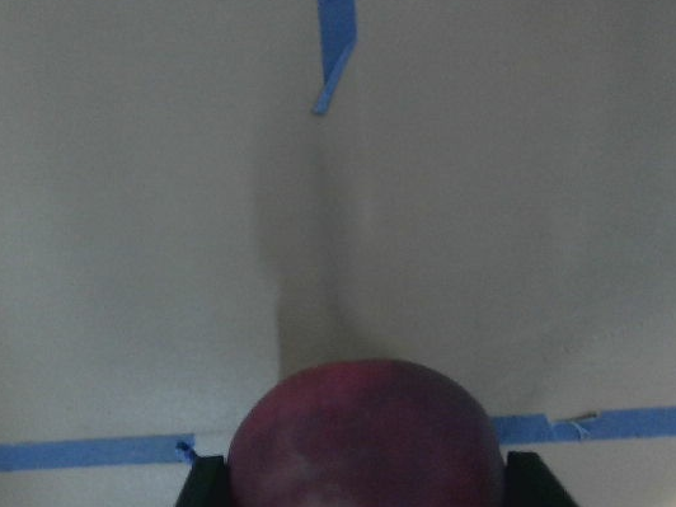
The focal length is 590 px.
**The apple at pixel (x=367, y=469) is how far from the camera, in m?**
0.130

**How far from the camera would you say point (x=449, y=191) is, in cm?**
16.8

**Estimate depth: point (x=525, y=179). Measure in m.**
0.167

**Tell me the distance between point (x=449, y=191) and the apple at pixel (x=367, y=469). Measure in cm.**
8.0

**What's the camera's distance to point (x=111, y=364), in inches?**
7.2

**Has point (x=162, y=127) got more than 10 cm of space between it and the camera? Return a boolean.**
True

